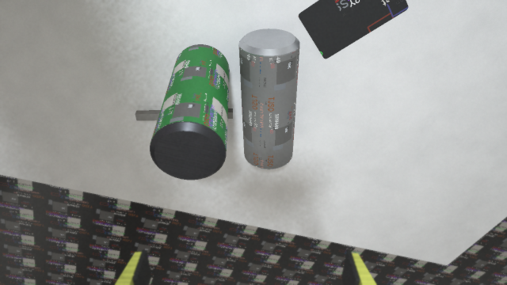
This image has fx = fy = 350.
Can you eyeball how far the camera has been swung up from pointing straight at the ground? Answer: 39 deg
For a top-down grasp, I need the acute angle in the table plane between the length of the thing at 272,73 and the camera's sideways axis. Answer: 89 deg
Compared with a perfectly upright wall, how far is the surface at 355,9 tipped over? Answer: 90 deg
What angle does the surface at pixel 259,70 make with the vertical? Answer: 68 deg
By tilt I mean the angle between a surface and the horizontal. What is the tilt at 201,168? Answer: 0 deg
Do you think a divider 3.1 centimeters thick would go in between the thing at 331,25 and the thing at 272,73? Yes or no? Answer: No
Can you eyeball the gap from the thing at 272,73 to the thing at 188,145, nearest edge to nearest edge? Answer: 1.1 centimeters
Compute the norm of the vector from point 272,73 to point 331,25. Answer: 8.1 centimeters
